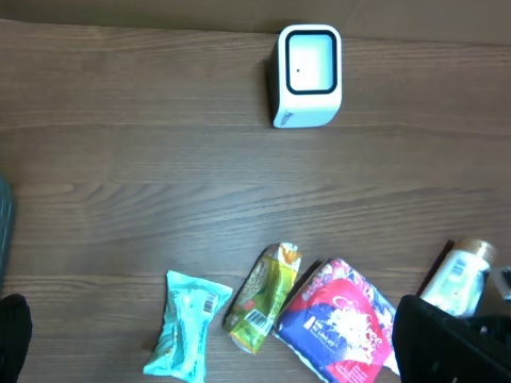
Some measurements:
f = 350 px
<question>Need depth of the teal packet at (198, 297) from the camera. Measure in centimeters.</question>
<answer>43.1</answer>
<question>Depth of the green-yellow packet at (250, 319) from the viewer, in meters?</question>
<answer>0.405</answer>
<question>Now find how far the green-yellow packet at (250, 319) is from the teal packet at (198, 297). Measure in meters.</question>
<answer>0.070</answer>
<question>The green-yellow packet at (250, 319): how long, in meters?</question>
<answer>0.136</answer>
